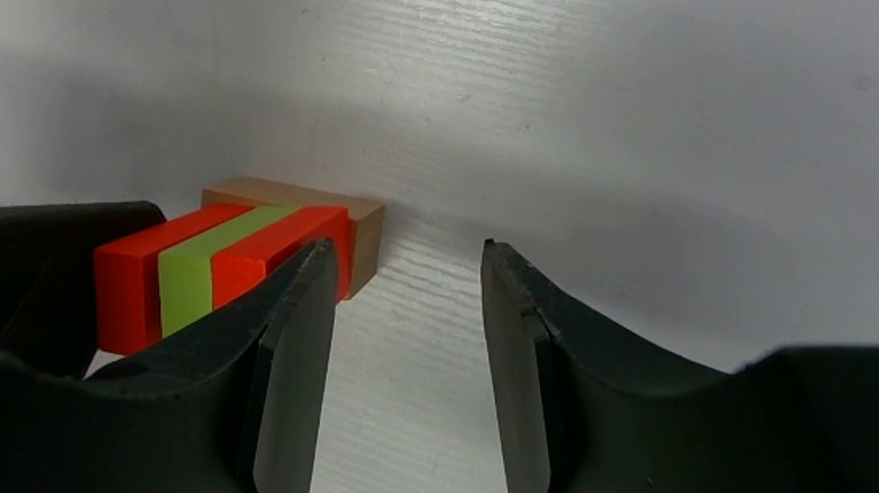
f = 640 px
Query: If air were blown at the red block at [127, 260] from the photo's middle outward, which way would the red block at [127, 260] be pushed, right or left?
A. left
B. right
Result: A.
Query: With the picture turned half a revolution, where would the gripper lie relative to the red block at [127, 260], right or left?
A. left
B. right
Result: A.
